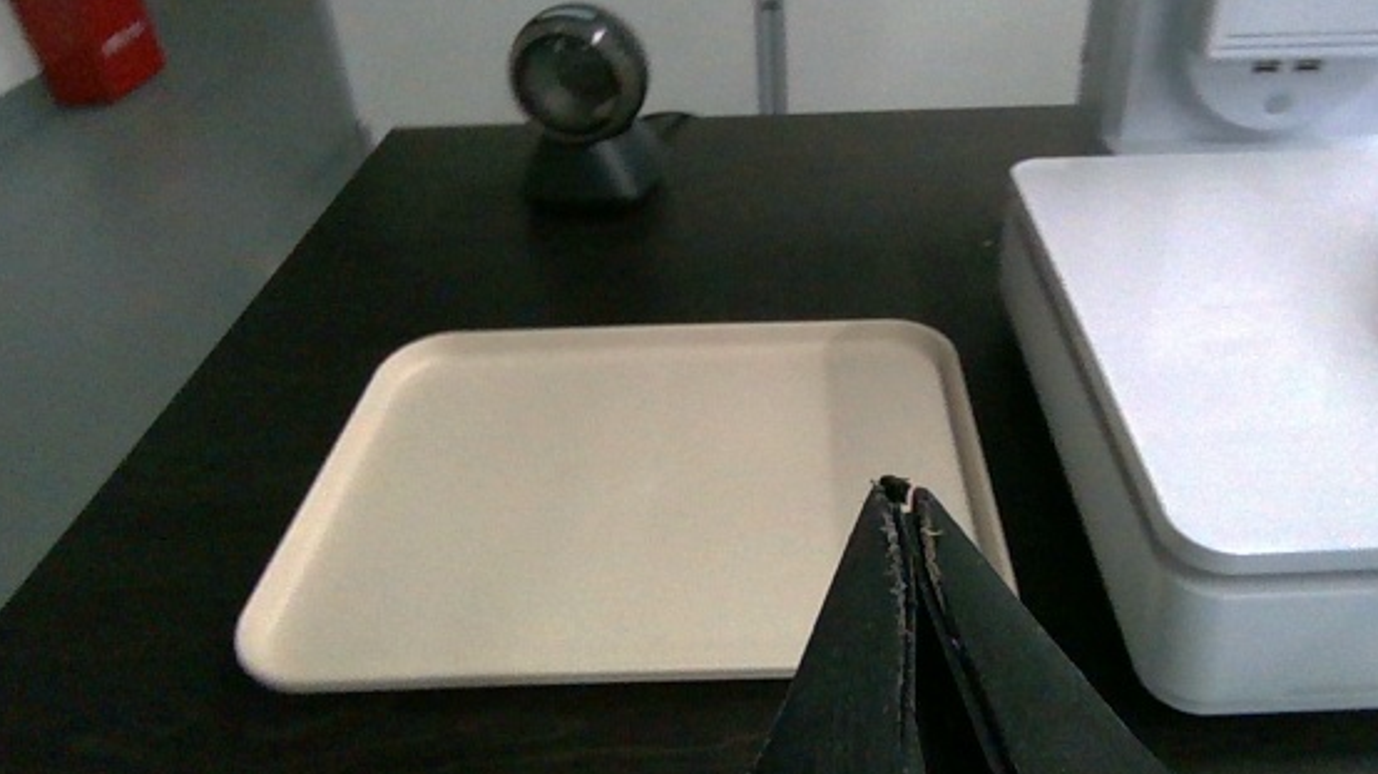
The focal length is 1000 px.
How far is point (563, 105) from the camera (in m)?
0.67
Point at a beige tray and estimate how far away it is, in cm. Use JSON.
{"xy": [598, 503], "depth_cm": 45.5}
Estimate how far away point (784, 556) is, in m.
0.42
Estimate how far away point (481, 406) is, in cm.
51.8
